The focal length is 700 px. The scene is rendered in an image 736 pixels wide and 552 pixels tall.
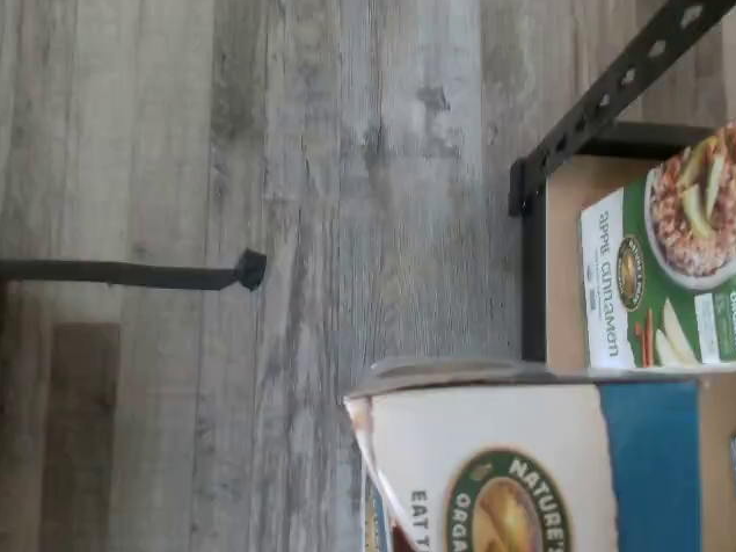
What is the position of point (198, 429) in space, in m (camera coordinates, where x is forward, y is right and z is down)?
(0.584, -0.141, 0.128)

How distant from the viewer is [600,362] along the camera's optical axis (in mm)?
509

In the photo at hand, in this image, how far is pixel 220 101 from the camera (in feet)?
2.087

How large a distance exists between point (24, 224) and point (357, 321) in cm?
29.6

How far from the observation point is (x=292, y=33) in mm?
652

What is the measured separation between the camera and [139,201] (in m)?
0.616

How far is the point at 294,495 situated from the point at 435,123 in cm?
35.1

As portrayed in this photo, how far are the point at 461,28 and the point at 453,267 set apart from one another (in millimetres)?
229

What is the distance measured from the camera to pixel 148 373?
1.935 feet

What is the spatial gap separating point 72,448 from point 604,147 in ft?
1.599

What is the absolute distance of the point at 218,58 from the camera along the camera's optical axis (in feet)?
2.109

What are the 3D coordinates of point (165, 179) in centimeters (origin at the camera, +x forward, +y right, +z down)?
(62.1, -17.8, -8.5)

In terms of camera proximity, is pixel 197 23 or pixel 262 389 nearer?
pixel 262 389

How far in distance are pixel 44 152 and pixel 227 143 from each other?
15.6cm

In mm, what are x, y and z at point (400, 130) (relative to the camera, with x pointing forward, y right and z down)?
(642, 30, -133)

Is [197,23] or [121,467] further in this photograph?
[197,23]

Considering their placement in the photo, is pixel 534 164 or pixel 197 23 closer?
pixel 534 164

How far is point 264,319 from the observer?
60.3 cm

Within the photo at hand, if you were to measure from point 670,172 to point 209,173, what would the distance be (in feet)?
1.256

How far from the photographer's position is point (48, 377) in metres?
0.584

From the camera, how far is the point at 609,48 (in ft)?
2.204
